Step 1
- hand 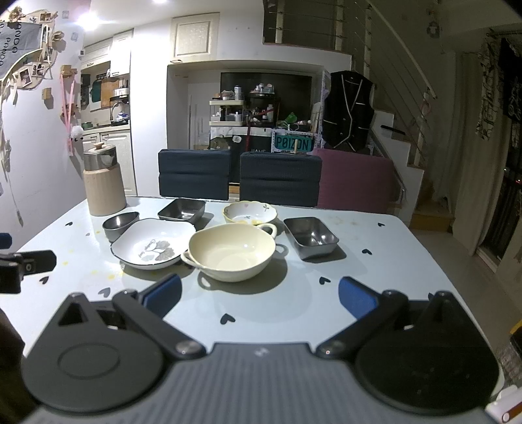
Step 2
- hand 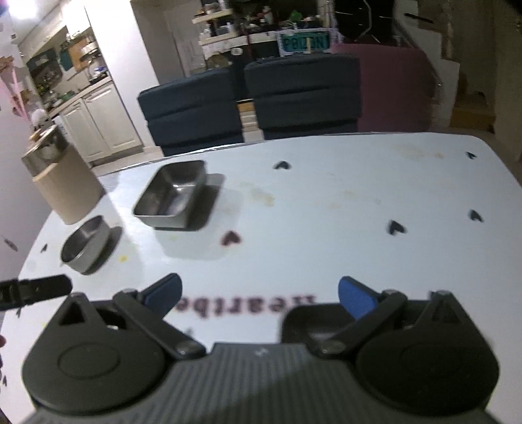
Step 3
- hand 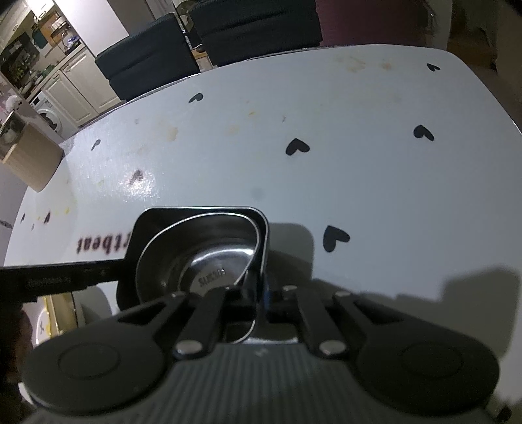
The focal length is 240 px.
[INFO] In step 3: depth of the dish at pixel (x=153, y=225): 19 centimeters
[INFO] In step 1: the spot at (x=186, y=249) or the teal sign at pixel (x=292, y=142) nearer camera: The spot at (x=186, y=249)
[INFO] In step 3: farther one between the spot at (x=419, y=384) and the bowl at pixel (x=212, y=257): The bowl at pixel (x=212, y=257)
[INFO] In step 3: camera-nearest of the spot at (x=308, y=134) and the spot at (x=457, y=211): The spot at (x=457, y=211)
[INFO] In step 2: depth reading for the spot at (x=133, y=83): 167 centimeters
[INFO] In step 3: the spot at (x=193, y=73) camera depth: 74 centimeters
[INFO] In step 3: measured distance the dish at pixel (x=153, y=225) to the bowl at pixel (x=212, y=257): 6 centimeters
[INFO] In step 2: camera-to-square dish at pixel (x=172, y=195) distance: 44 centimeters
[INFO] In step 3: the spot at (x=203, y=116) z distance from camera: 34 centimeters
